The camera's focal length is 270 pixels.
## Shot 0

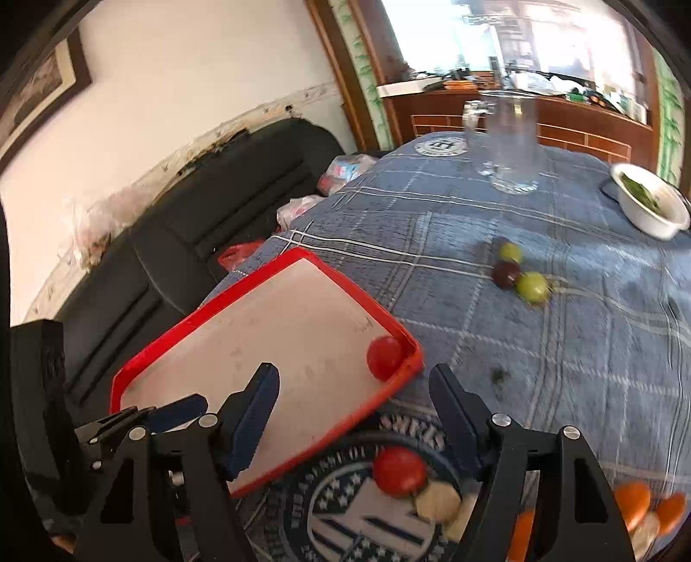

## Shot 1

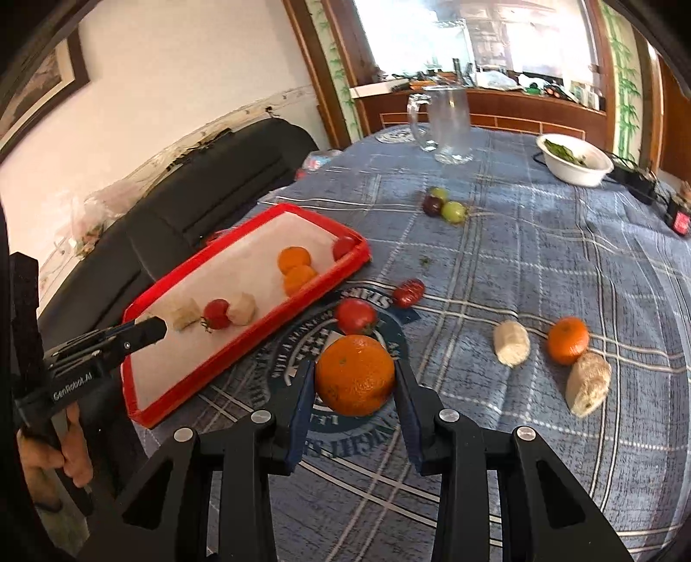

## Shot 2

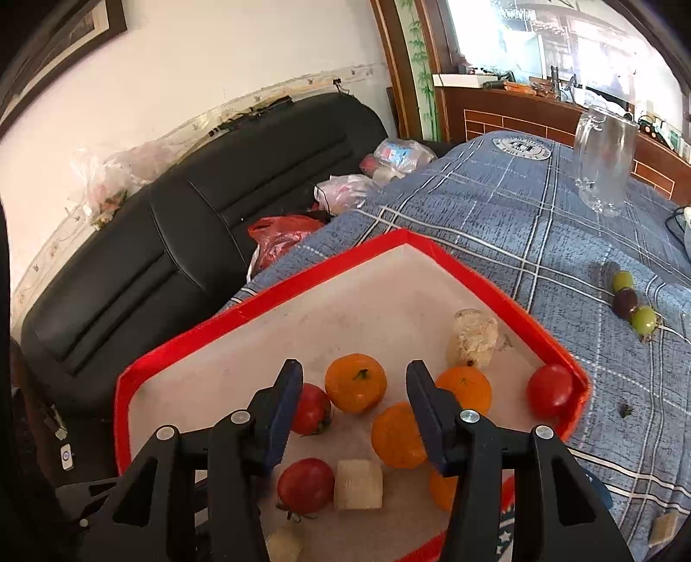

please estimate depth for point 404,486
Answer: 0.12 metres
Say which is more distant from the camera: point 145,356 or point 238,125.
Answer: point 238,125
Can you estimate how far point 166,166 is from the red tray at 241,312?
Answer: 0.87 metres
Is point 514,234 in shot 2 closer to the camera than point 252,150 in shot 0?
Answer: yes
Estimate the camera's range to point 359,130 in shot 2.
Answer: 0.99 metres
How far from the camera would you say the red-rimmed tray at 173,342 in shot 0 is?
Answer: 0.26 metres
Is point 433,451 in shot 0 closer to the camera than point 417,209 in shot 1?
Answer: yes
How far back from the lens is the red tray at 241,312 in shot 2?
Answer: 0.20 metres
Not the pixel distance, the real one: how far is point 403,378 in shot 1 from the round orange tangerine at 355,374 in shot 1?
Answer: 0.02 metres
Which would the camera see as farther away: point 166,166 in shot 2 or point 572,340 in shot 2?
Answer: point 166,166 in shot 2
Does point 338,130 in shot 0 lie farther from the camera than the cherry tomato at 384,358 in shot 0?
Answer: yes
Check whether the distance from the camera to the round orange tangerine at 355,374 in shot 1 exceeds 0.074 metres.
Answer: yes
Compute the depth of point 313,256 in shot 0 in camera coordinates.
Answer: 0.28 metres
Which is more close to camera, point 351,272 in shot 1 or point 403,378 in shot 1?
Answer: point 403,378 in shot 1
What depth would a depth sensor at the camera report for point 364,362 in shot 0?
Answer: 0.20 metres
